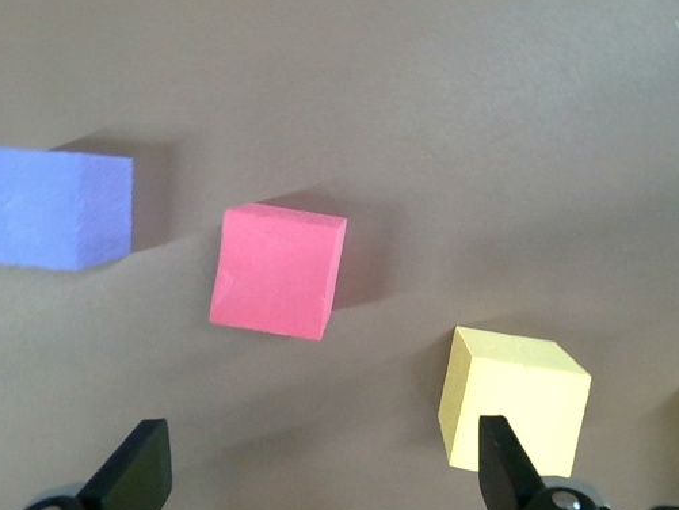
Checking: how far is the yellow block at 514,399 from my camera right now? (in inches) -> 11 in
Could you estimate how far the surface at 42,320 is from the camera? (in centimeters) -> 35 cm
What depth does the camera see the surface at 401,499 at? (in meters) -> 0.34 m
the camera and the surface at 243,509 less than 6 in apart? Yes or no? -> no
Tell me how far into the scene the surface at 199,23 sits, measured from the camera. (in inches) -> 12 in
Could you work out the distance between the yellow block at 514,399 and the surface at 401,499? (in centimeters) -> 12 cm
